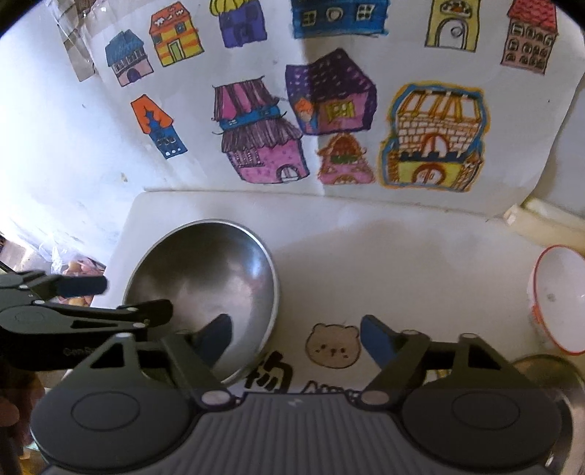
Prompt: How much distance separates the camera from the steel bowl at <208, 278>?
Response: 19.6 cm

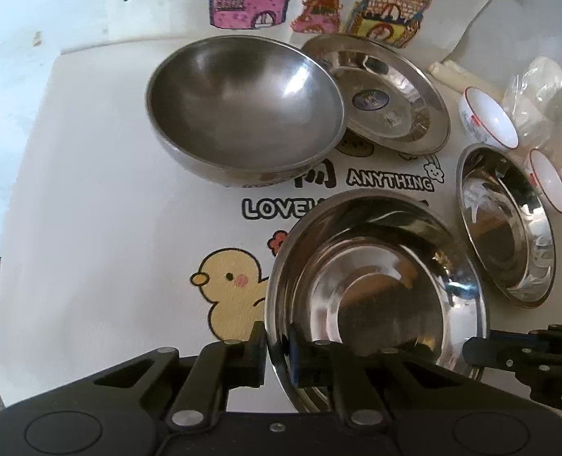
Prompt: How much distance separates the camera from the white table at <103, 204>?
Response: 18.6 cm

